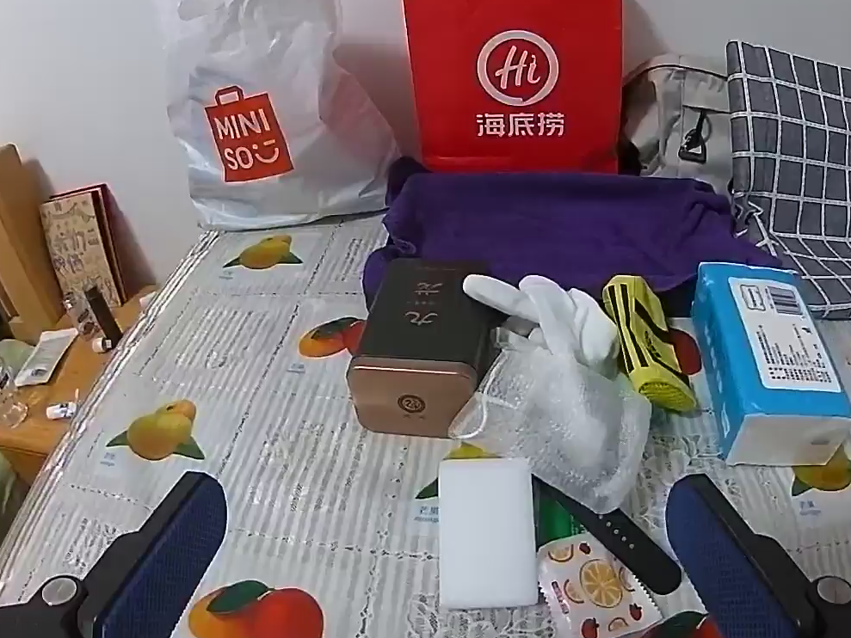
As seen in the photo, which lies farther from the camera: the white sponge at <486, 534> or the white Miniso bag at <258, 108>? I think the white Miniso bag.
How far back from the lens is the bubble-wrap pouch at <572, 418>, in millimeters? Approximately 301 mm.
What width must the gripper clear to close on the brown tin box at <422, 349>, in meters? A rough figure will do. It's about 0.08 m across.
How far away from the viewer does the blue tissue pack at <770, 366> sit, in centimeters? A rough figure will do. About 30 cm from the camera.
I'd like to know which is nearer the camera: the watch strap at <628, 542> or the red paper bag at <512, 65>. The watch strap is closer.
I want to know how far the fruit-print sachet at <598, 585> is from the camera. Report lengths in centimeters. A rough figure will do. Roughly 25 cm.
